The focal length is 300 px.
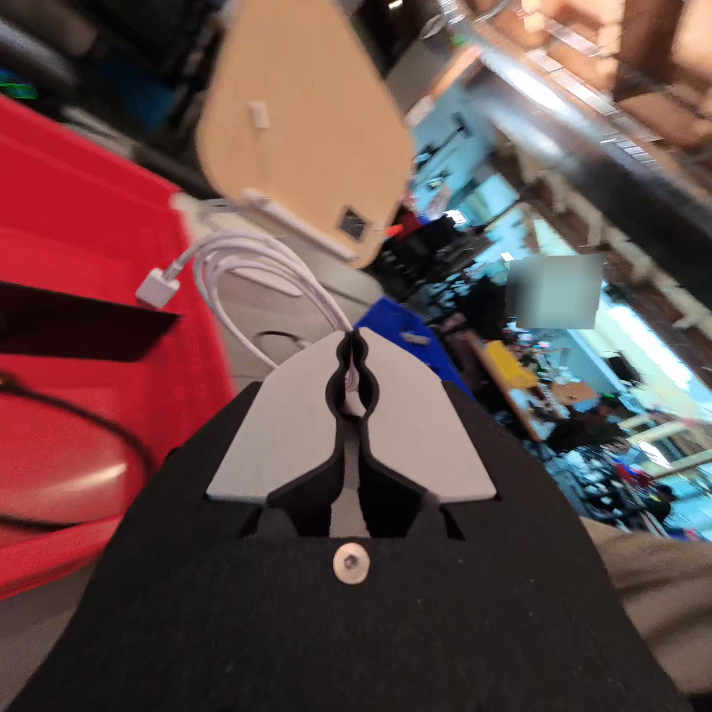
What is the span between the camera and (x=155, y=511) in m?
0.060

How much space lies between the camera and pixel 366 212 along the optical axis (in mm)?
511

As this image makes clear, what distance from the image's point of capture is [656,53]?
10.041 feet

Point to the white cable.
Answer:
(240, 263)

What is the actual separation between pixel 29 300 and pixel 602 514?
5.682 m

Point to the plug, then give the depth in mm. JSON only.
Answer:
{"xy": [158, 289], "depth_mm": 213}

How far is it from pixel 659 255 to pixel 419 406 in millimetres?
4804

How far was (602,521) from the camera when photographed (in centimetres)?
377.2

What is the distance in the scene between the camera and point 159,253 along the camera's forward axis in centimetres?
28.7

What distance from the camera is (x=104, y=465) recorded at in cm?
21.4

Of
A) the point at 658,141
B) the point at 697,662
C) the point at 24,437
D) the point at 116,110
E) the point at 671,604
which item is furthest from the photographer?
the point at 658,141

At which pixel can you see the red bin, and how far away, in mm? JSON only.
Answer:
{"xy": [88, 239], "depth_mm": 289}

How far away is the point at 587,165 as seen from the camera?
3.830 m

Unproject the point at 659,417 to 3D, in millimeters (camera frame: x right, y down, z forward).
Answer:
(4765, 971, 4696)

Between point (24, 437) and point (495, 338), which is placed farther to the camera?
point (495, 338)

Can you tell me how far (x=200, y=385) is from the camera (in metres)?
0.220

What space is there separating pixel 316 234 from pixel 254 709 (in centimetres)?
45.0

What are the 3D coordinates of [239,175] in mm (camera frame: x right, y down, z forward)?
(-133, -205, 339)

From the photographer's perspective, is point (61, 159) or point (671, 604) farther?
point (671, 604)

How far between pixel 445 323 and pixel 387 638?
8.093ft
